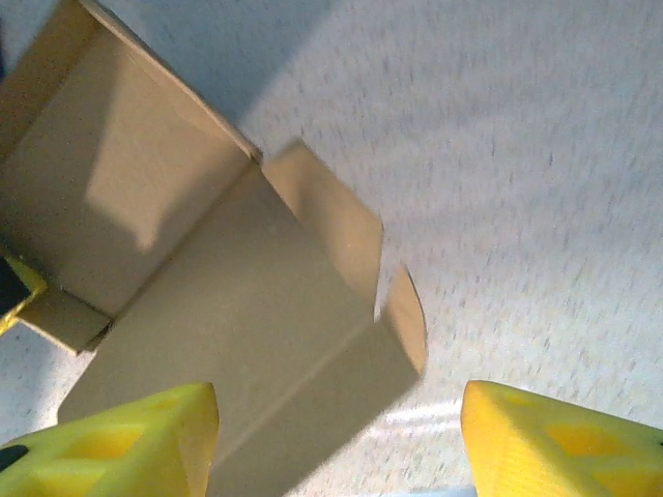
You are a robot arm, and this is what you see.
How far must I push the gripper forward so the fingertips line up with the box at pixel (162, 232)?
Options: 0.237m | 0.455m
0.237m
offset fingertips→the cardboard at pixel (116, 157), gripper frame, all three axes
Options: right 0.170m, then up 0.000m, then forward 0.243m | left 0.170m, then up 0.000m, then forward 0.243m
left 0.170m, then up 0.000m, then forward 0.243m
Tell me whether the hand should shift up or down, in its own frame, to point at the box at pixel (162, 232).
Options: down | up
down
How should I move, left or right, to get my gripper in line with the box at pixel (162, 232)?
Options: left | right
left
